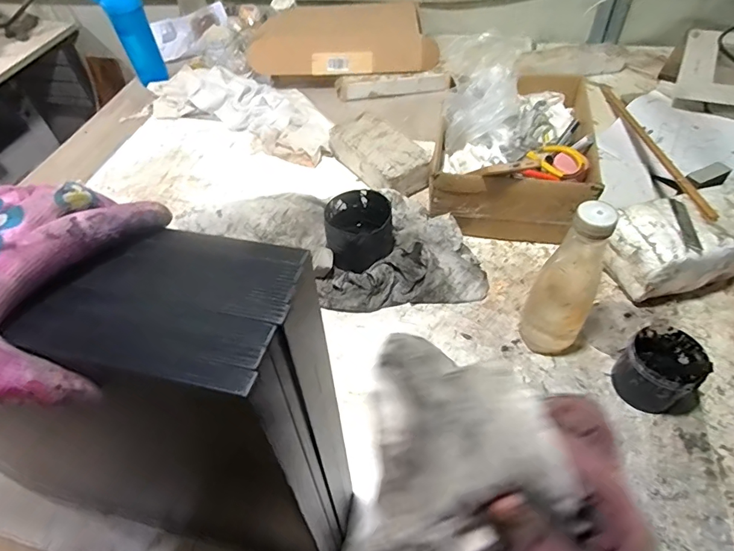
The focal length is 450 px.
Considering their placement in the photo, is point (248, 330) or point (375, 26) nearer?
point (248, 330)

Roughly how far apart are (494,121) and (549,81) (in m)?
0.198

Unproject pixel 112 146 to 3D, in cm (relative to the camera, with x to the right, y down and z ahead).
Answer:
(-57.4, -29.0, 101.2)

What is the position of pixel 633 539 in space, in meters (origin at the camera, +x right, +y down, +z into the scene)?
(0.103, 0.102, 0.173)

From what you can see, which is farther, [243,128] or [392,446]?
[243,128]

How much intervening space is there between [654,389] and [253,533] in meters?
0.483

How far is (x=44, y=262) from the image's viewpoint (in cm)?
21.1

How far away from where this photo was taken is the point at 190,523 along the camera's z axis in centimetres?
48.4

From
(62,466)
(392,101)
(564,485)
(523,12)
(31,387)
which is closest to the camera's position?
(564,485)

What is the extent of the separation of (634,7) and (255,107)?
0.948 meters

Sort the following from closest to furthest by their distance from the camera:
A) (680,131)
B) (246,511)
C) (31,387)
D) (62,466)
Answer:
(31,387), (246,511), (62,466), (680,131)

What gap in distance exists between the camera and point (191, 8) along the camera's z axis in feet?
4.372

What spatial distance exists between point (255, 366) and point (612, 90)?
3.791 ft

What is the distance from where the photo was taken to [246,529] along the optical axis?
0.475 m

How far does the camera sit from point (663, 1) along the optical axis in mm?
1083

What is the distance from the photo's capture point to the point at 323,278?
700 millimetres

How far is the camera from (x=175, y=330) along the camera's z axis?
0.660ft

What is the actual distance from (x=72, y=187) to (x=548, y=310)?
1.671ft

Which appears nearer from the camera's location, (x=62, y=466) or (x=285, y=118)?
(x=62, y=466)

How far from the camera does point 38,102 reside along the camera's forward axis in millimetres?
1760

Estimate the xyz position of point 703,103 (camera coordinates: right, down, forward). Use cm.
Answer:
(68.3, -34.8, 91.2)

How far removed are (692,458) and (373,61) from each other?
94.5 centimetres

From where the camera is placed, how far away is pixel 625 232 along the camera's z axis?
2.086 ft
